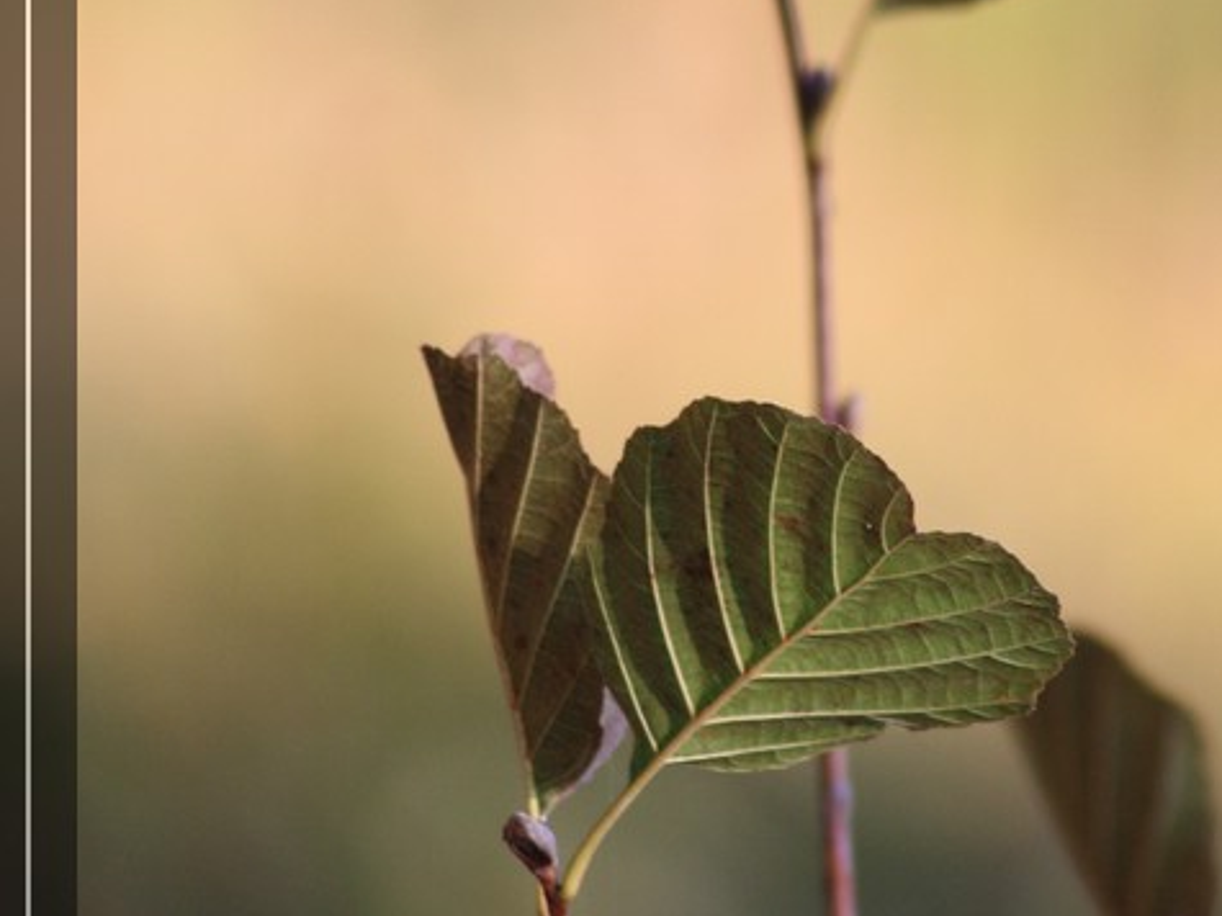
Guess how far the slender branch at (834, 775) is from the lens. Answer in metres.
0.447 metres

